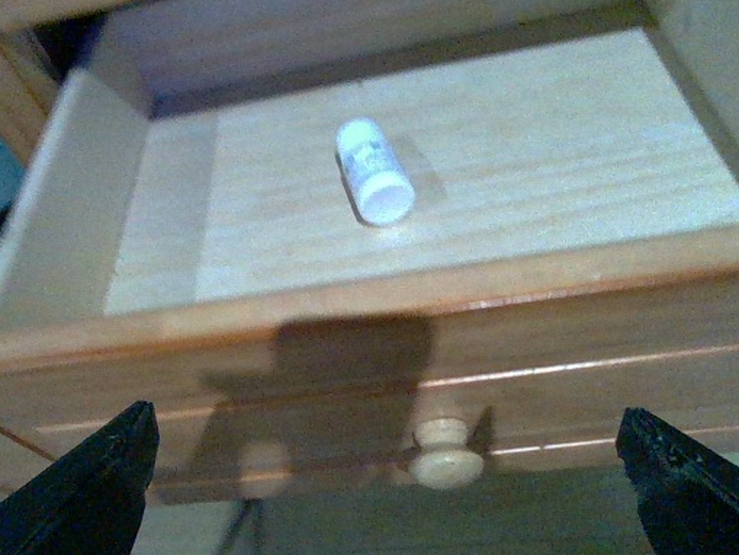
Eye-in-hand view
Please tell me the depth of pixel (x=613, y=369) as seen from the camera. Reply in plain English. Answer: 17.2 cm, roughly.
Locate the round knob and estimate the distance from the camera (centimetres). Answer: (x=449, y=455), 18.8 cm
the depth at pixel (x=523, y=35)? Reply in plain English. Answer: 37.5 cm, roughly.
